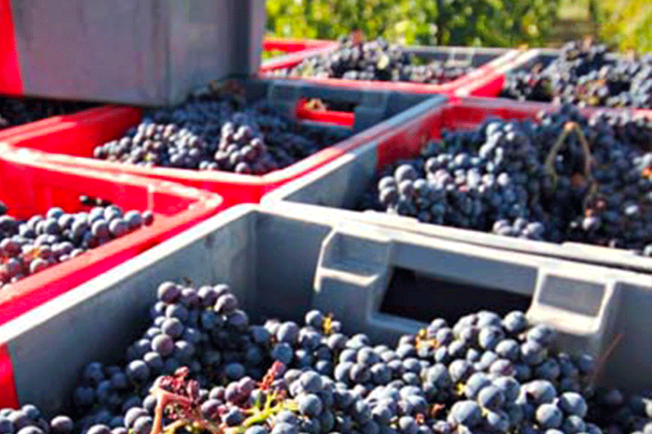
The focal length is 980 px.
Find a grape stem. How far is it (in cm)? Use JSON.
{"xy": [585, 151], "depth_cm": 88.8}
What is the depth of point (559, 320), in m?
0.647
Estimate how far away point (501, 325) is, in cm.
65.0
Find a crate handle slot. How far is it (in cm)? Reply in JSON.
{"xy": [413, 280], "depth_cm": 71.9}
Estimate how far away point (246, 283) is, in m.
0.739
